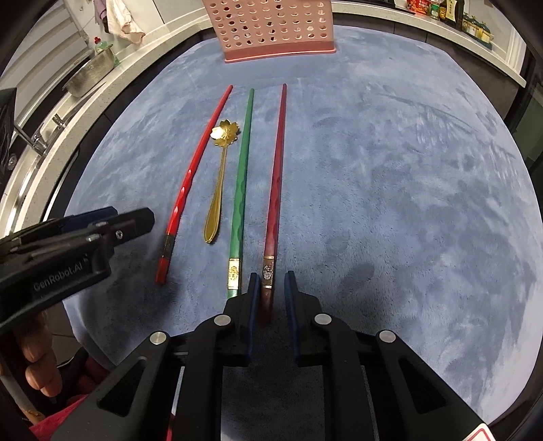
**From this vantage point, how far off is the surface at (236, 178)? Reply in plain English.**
From where the picture was taken, the surface at (236, 178) is about 16.2 cm away.

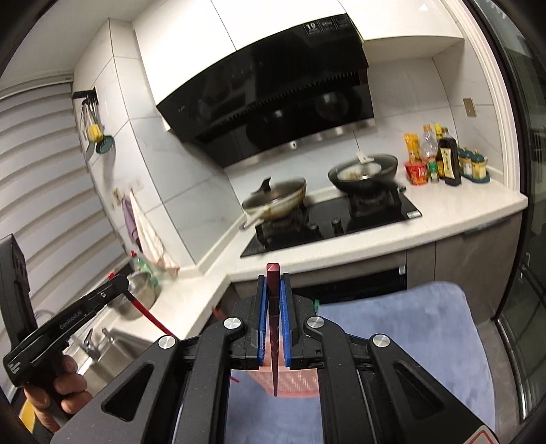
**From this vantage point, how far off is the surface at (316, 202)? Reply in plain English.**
From where the picture was taken, the surface at (316, 202) is about 117.6 cm away.

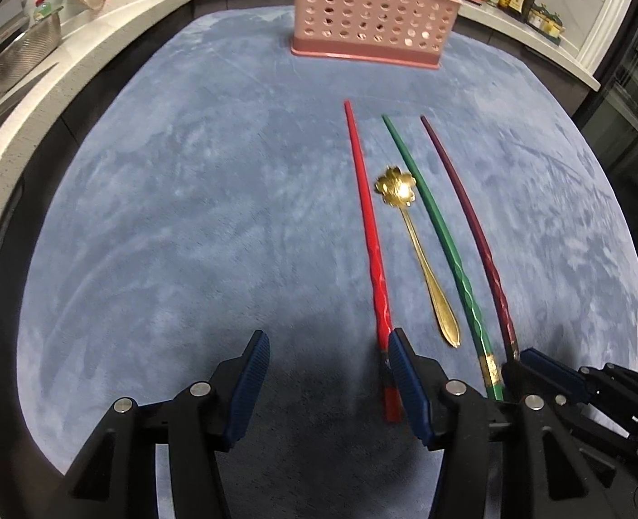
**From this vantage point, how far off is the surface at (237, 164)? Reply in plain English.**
From where the picture was taken, the surface at (237, 164) is about 18.6 cm away.

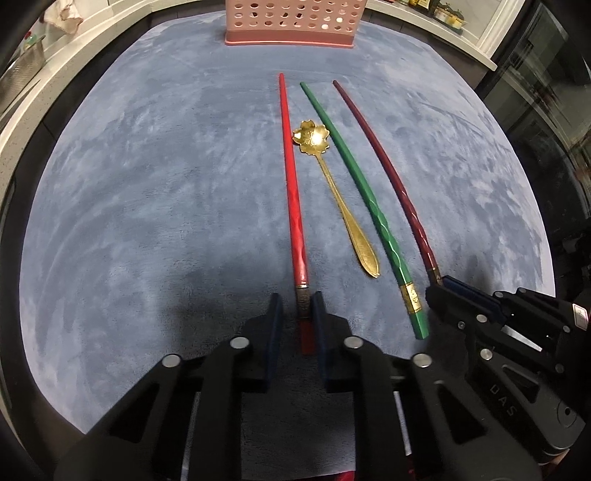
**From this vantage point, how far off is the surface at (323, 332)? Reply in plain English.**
From where the picture was taken, the surface at (323, 332) is about 8.8 cm away.

